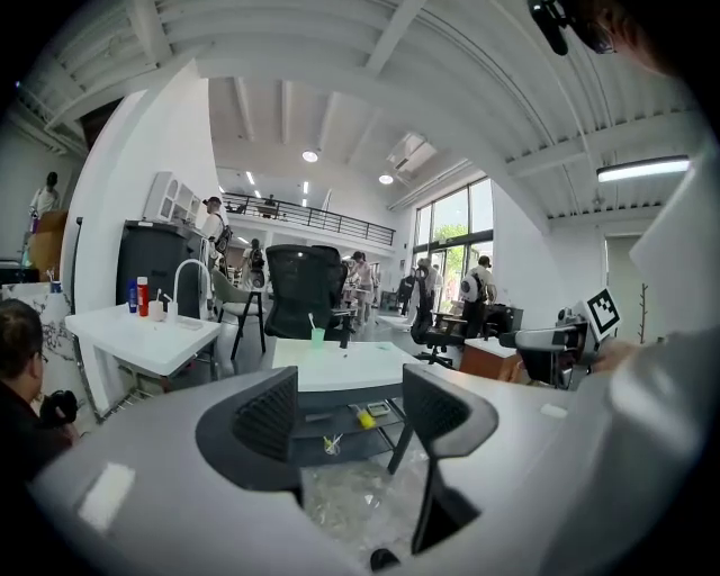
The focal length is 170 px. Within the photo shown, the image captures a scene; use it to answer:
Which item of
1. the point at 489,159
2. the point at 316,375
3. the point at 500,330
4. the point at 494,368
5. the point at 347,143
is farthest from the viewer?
the point at 347,143

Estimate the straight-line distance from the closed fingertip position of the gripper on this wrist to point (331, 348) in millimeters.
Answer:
799

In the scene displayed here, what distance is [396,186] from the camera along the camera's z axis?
22.059 feet

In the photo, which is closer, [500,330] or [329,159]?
[500,330]

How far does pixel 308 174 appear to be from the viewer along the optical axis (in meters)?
5.73

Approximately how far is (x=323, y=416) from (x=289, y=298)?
715mm

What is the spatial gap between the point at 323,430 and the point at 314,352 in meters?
0.38

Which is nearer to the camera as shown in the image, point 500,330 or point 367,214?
point 500,330

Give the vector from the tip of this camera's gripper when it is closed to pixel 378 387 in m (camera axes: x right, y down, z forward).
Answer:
(0.077, 0.335, 0.471)

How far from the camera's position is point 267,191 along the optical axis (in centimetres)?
573.4

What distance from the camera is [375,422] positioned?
0.73m

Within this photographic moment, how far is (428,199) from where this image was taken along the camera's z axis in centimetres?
596.0

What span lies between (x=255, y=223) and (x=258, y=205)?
88.2 cm

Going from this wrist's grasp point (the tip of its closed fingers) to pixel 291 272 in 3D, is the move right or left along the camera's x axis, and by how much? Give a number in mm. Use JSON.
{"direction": "left", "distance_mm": 388}

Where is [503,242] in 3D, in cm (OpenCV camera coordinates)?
(338.6, -98.0, 312.1)

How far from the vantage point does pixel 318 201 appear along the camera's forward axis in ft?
21.22

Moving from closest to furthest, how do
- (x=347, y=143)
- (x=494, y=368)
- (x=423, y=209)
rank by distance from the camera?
(x=494, y=368), (x=347, y=143), (x=423, y=209)

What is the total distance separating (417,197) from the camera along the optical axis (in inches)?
236.87

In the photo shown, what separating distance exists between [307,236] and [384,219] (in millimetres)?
3281

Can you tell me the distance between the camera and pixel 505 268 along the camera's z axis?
3.04 m

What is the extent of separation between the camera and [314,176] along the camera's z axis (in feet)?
19.06

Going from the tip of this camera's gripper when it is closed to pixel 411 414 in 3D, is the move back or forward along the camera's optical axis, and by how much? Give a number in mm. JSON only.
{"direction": "back", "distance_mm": 22}

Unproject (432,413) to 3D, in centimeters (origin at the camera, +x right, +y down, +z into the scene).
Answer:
(4.0, 6.7, 7.1)

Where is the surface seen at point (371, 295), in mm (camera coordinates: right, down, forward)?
(306, 201, 3281)

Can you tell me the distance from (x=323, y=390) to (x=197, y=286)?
4.299ft

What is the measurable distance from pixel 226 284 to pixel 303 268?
84.6cm

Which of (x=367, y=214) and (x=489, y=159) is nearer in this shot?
(x=489, y=159)
